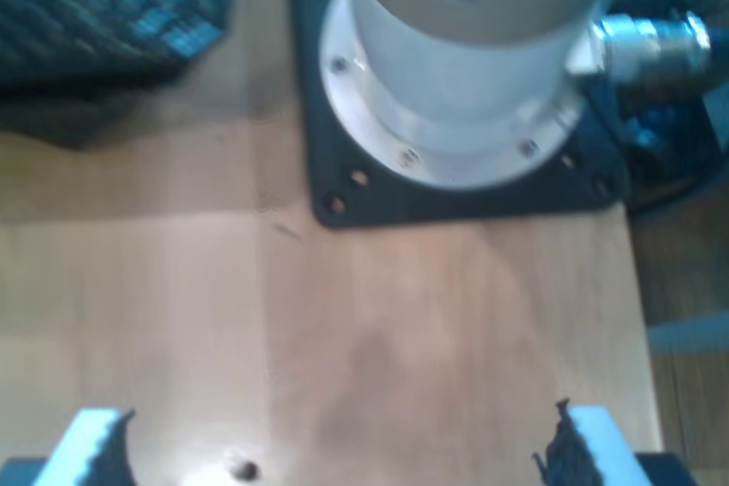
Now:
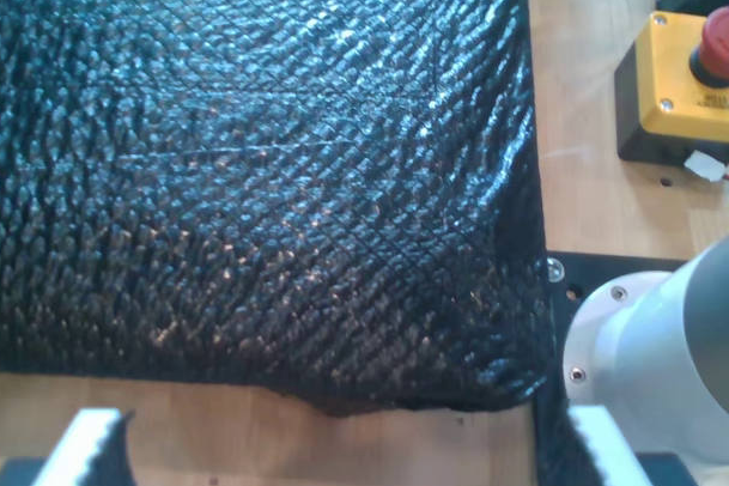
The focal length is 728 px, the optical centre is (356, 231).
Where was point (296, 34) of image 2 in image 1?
out of view
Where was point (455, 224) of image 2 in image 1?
out of view
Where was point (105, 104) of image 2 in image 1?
out of view
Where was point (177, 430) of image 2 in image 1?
out of view
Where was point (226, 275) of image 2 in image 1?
out of view
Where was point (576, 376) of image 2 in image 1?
[337, 67]
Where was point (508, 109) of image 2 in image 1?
out of view
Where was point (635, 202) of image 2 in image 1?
out of view
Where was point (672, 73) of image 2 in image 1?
out of view
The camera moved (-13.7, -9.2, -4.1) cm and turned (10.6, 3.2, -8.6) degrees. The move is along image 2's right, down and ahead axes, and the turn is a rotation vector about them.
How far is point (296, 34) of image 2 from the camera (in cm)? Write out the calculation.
Match in image 1: out of view, so can't triangulate
Depth ≈ 37.6 cm
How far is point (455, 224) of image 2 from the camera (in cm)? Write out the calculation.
Match in image 1: out of view, so can't triangulate
Depth ≈ 32.9 cm
